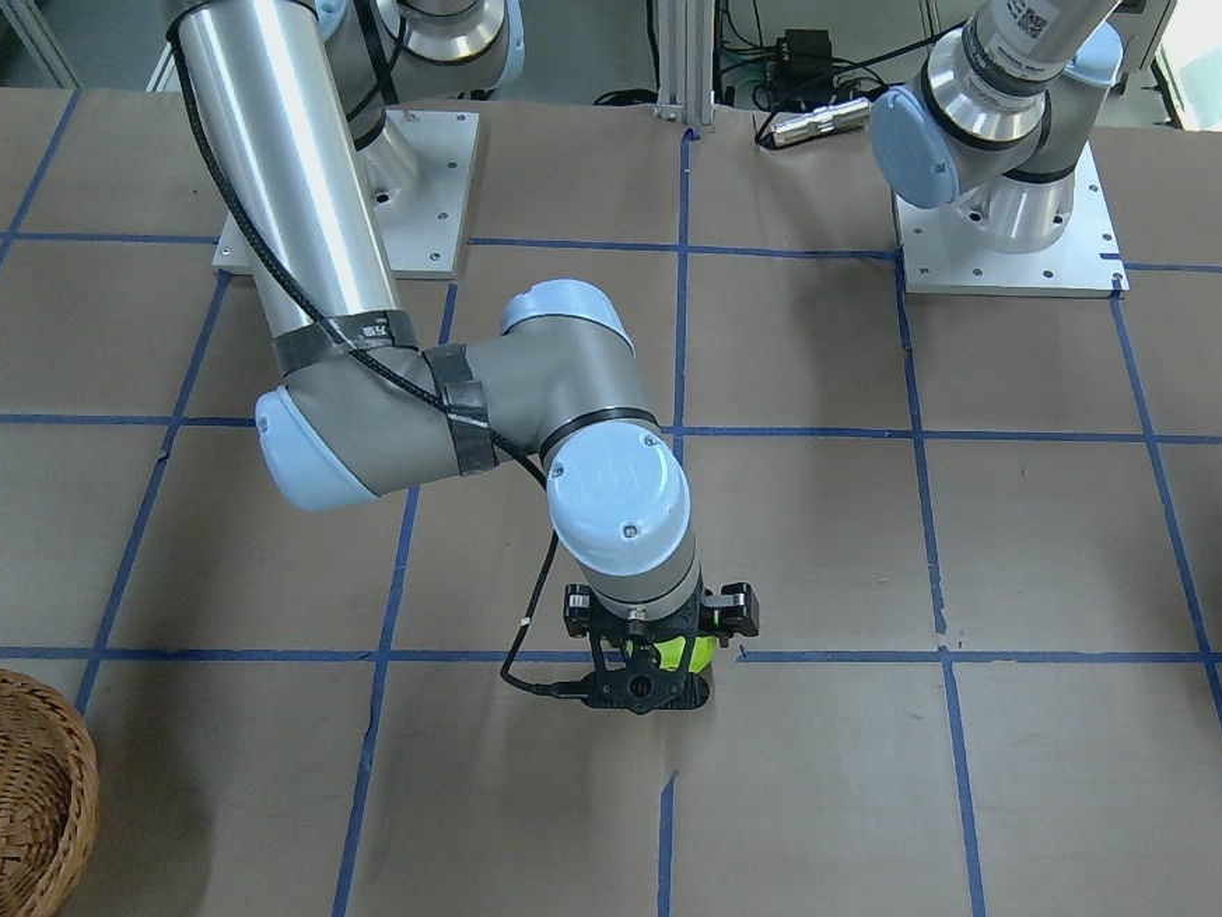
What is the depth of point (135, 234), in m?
1.069
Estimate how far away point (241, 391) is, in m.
0.971
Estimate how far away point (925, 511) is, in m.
0.939
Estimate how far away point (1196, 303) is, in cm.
109.2
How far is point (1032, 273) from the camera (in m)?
1.086
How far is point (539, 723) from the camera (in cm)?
81.9
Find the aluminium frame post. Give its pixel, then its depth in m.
(686, 30), 1.086 m
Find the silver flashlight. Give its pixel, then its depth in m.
(819, 121), 1.182 m
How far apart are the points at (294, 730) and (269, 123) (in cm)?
48.9
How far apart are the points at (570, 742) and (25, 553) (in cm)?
52.6
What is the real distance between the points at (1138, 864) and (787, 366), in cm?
56.9
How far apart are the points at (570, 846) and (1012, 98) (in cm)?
72.0
